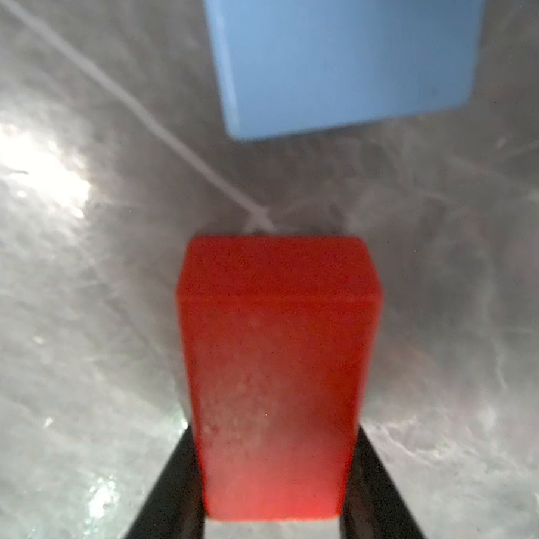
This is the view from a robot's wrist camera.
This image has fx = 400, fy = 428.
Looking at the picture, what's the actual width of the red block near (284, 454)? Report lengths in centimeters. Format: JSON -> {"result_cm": 2.9}
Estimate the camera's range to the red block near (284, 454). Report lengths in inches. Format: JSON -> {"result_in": 2.9}
